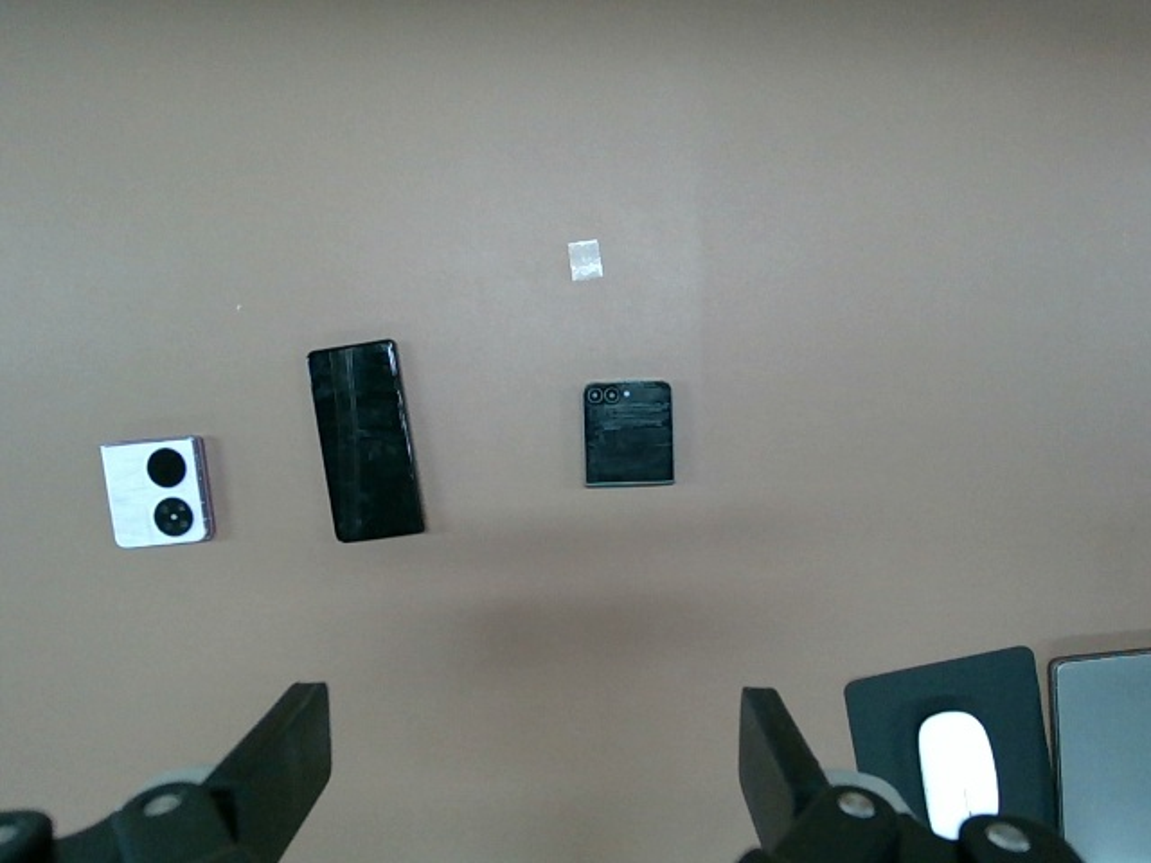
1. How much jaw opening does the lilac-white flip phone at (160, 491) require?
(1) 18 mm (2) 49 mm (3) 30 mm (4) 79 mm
(4)
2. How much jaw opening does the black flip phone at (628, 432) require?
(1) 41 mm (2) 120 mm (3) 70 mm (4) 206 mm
(3)
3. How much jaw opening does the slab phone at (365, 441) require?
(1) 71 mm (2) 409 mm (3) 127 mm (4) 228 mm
(1)
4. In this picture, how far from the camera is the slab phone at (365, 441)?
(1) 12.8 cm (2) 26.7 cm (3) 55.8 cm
(3)
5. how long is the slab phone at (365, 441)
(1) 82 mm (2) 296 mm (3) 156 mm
(3)
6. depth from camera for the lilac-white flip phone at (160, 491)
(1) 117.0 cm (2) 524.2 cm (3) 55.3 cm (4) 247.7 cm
(3)
